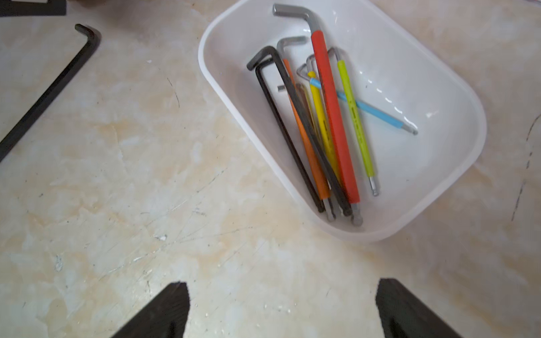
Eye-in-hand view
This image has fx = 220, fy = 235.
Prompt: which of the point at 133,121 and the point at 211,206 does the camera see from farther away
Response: point at 133,121

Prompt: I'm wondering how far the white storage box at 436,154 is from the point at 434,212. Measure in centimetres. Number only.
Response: 5.4

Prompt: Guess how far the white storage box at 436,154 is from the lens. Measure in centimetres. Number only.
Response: 21.7

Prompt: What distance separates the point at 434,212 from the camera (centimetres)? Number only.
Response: 21.8

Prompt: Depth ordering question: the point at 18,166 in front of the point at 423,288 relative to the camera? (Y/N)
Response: N

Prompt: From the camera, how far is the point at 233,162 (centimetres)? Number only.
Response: 26.1

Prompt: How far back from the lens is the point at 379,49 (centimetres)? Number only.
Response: 24.0

